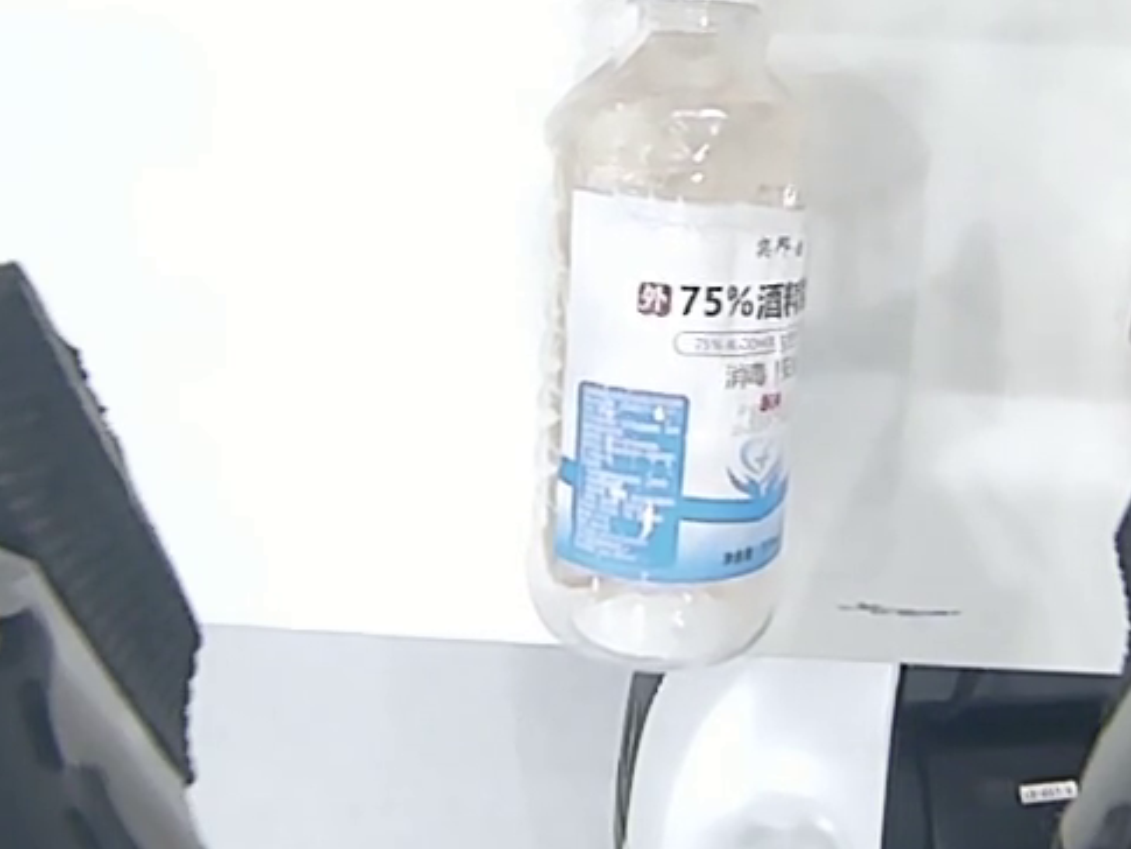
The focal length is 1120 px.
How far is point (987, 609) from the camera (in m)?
0.338
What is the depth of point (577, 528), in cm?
26.4
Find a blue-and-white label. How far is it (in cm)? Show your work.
Location: (679, 332)
Endpoints: (665, 581), (692, 206)
Size in the image = sqrt((692 - 665)**2 + (581 - 206)**2) = 376 px
Actual size ~ 8.7 cm
Depth = focal length * actual size / size in the image = 1120 * 8.7 / 376 = 25.9 cm
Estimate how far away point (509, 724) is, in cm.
102.6
